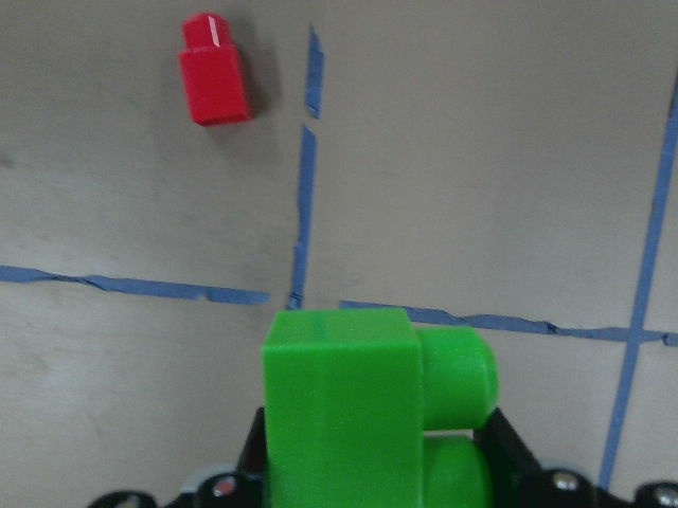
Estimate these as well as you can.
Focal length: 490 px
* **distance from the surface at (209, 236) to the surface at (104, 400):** 13.5 cm
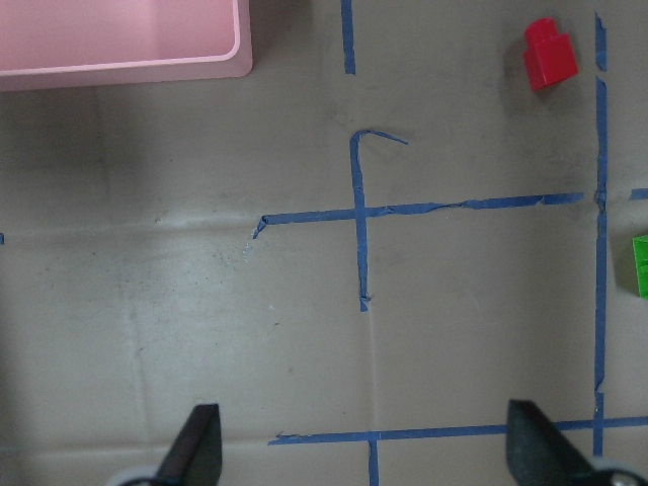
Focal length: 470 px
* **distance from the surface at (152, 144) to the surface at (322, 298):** 23.0 cm
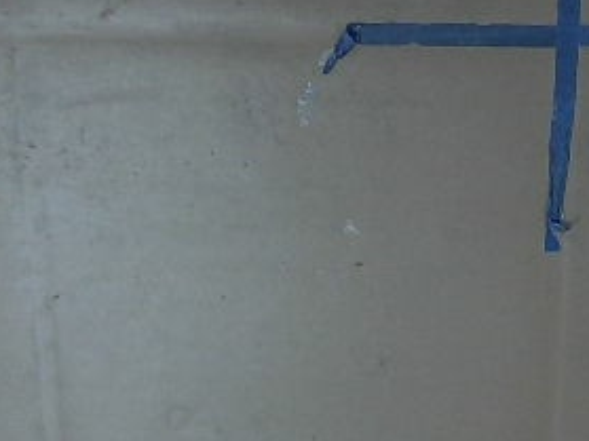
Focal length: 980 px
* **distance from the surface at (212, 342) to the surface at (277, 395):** 4.2 cm
